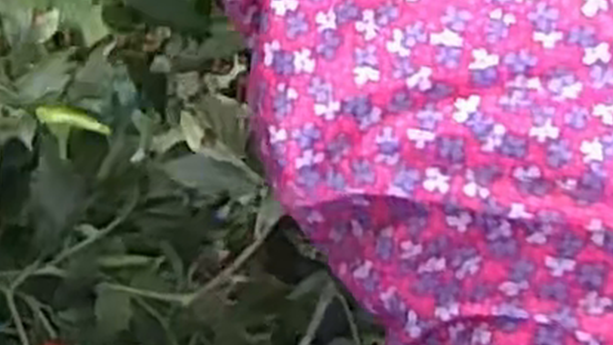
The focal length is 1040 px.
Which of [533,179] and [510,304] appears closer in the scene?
[510,304]

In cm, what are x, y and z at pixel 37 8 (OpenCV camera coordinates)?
(-9.2, -5.6, 35.5)

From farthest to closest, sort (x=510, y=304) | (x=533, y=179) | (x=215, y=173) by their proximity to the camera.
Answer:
(x=215, y=173), (x=533, y=179), (x=510, y=304)

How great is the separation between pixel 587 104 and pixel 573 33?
23 millimetres

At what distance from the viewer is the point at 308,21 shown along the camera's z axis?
1.053ft

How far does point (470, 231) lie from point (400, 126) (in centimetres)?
3.8

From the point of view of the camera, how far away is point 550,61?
1.002 ft

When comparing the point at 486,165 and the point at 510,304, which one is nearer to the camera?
the point at 510,304

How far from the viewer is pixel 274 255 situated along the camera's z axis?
1.479 ft

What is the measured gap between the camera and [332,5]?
319 mm

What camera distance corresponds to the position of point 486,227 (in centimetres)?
30.9

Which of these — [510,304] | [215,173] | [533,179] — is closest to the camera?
[510,304]

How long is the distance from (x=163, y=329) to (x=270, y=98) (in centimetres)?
15.4

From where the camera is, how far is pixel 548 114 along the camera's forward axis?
31.4 centimetres

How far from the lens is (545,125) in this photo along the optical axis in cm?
31.4

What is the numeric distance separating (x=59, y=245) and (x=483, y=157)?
0.190 metres

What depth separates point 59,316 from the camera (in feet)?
1.402

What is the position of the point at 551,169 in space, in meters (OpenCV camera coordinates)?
(0.072, -0.001, 0.311)

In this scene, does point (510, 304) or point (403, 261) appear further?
point (403, 261)

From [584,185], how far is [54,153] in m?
0.205

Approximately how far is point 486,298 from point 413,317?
0.086ft

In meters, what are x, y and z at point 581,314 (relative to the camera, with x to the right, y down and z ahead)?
(0.070, 0.036, 0.269)

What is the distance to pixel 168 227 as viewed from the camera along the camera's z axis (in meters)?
0.448
